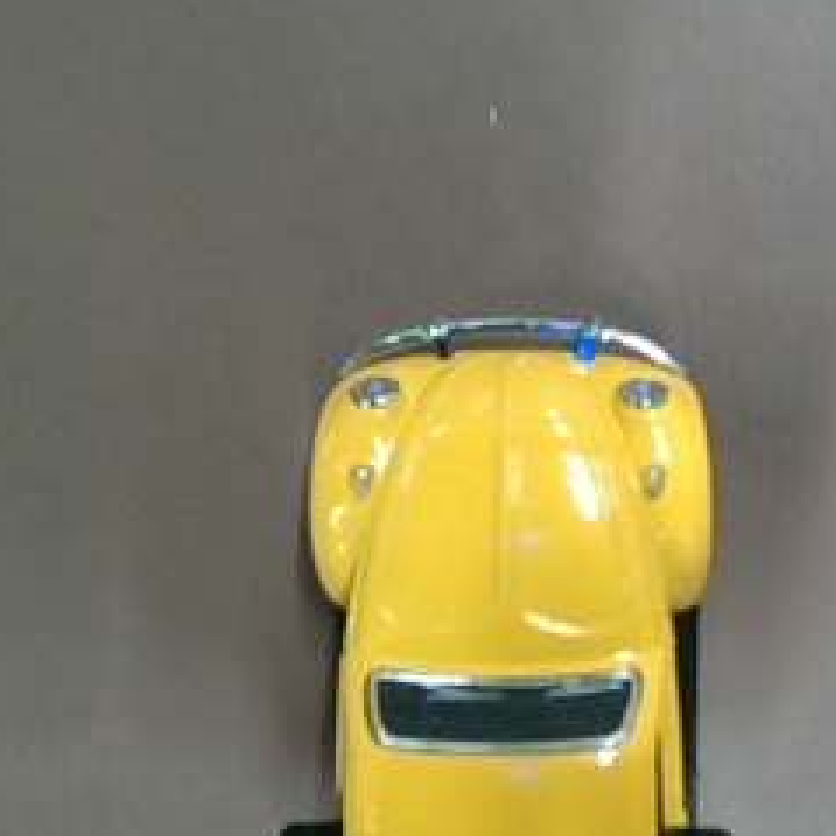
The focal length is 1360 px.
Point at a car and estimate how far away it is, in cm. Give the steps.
Location: (505, 725)
Endpoints: (337, 762), (690, 762)
Apparent size = 690 − 337 = 353 px
True size ≈ 3.8 cm
Depth = focal length × true size / apparent size = 1360 × 3.8 / 353 = 14.6 cm
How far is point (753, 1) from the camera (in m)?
0.170
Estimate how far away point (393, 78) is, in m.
0.169
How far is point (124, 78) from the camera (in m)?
0.167
